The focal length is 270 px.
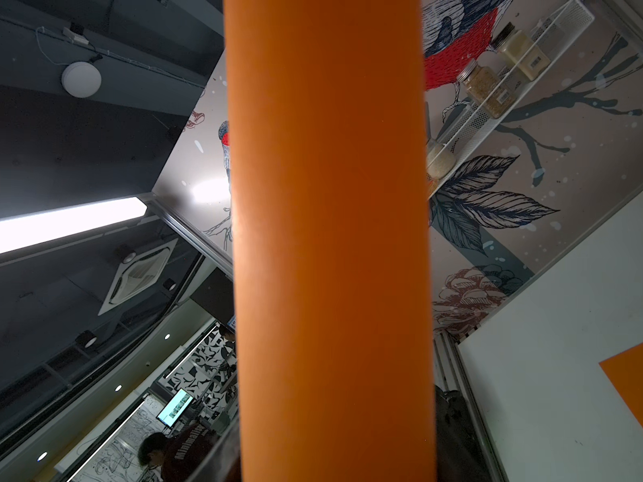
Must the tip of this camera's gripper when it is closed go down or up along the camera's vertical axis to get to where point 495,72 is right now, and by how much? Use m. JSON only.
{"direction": "up", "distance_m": 0.367}

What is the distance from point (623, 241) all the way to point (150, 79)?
306.1cm

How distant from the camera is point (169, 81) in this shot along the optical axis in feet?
8.394

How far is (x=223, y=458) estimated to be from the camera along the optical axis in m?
0.073

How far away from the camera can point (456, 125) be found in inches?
24.12

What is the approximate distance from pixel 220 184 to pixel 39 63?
183.2 cm

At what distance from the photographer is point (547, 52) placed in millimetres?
489

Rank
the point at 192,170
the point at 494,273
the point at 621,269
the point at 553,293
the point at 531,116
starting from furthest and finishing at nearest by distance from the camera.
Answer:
1. the point at 192,170
2. the point at 494,273
3. the point at 531,116
4. the point at 553,293
5. the point at 621,269

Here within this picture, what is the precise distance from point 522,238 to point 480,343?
0.907 ft

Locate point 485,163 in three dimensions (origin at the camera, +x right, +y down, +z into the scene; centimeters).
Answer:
(40.8, -18.0, 65.3)

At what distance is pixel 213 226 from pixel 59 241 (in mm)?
351

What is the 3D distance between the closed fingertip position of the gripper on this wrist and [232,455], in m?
0.036

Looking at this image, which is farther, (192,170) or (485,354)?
(192,170)

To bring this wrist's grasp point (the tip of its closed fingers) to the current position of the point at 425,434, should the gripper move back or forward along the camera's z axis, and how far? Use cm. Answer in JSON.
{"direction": "back", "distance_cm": 2.7}

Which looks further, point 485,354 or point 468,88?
point 485,354

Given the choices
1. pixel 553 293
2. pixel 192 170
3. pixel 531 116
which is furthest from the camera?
pixel 192 170

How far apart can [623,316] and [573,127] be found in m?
0.409

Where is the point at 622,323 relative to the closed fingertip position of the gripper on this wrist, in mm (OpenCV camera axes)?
(475, 74, 315)

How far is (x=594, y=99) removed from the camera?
568 mm

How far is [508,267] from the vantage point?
2.312 ft

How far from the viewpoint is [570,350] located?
45.2 cm

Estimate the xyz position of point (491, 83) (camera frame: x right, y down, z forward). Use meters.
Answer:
(0.334, -0.288, 0.513)

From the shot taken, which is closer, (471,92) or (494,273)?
(471,92)

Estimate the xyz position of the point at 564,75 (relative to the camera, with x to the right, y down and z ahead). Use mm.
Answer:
(538, -342, 570)

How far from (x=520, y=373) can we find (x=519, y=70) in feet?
1.787

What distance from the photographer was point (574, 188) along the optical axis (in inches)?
24.48

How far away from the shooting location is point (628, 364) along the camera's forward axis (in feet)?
1.219
